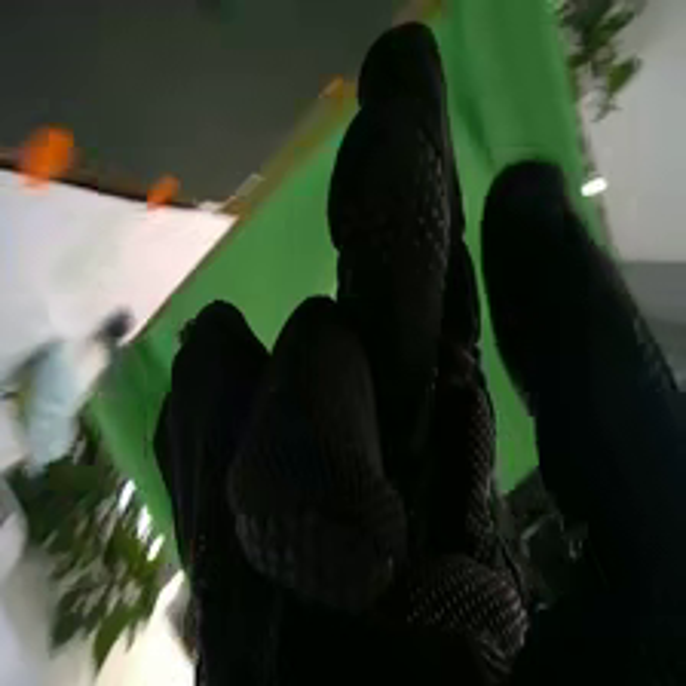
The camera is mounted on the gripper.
Operator: How far back from the lens is the point at (71, 620)?
A) 58.4 inches
B) 248.1 inches
C) 153.2 inches
D) 94.6 inches
Robot: D)
Operator: How far away from the viewer does the point at (99, 117) sit?
A) 32.2 inches
B) 17.1 inches
C) 9.0 inches
D) 4.8 inches
Robot: D)
Operator: What's the camera depth reading for the point at (90, 234)?
A) 1.1 inches
B) 6.7 inches
C) 3.7 inches
D) 2.1 inches
Robot: B)
Operator: Say the depth of the point at (62, 531).
A) 193.7 inches
B) 396.4 inches
C) 811.0 inches
D) 94.7 inches
Robot: D)
